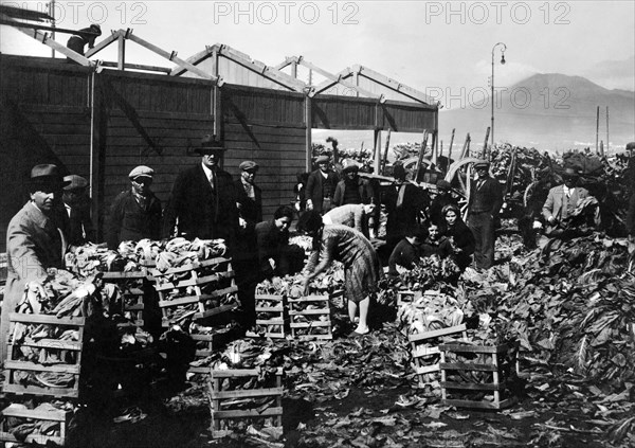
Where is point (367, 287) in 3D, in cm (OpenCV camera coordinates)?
(66, 84, 820)

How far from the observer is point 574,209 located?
9.53 m

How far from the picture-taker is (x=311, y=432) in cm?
521

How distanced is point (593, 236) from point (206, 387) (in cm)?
520

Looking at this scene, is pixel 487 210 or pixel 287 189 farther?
pixel 287 189

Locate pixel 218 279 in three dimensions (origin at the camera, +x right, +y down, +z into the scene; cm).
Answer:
(-111, 62, 700)

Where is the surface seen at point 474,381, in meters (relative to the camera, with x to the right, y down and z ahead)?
(1.43, 1.43, 5.65)

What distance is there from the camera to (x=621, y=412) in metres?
5.36

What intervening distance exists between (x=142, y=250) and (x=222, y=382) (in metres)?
2.56

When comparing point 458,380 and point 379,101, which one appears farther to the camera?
point 379,101

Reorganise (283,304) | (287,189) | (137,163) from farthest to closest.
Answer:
(287,189)
(137,163)
(283,304)

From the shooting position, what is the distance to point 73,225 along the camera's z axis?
8.27 metres

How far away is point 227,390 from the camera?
5.20 m

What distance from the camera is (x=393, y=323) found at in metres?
8.66

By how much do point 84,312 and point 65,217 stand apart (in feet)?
5.55

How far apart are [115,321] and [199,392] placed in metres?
1.06

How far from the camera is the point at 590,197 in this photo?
30.3 ft

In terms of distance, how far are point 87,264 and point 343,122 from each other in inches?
480

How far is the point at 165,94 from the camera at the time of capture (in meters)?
13.2

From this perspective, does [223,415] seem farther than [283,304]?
No

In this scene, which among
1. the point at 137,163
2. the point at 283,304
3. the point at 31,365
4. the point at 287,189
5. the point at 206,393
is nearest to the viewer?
the point at 31,365

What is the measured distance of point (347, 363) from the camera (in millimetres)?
7031

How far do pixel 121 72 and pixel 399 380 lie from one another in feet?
28.6
